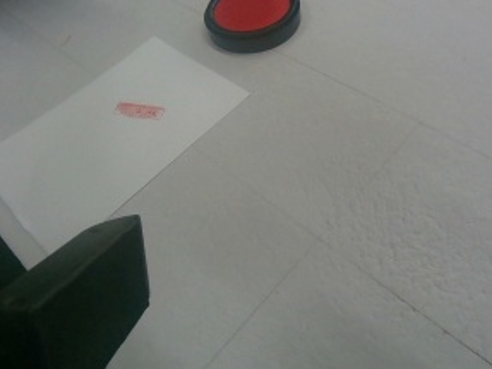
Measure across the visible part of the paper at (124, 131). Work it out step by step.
Physical span ≈ 14.7 cm
Edge pixels: (11, 209), (212, 71)
Span in pixels = √((212 - 11)² + (209 - 71)²) = 244 px
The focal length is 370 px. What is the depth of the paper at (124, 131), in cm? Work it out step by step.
Distance = focal length · physical span / span in pixels = 370 · 14.7 / 244 = 22.3 cm
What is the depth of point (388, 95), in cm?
22.5
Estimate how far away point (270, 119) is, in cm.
22.5
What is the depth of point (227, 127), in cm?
22.6
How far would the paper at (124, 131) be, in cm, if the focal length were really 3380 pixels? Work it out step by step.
Distance = focal length · physical span / span in pixels = 3380 · 14.7 / 244 = 203.6 cm
